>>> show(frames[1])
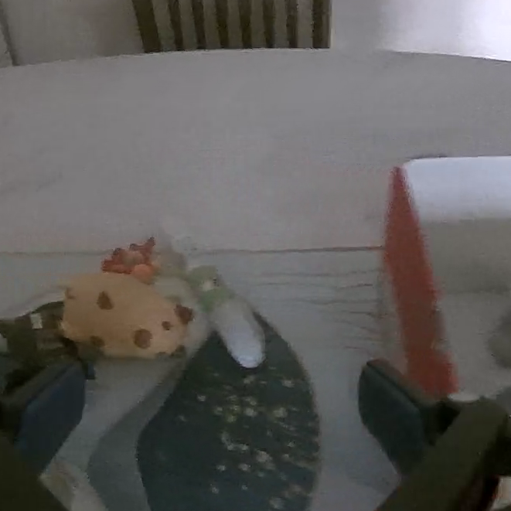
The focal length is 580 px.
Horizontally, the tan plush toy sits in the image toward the left.
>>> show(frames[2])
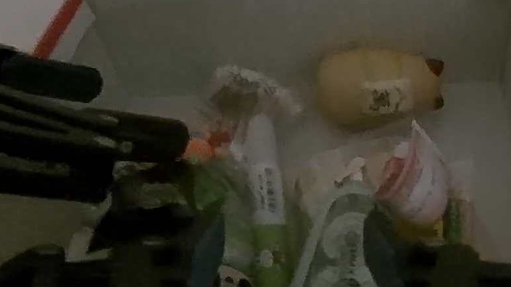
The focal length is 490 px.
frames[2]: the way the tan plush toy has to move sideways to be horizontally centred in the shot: left.
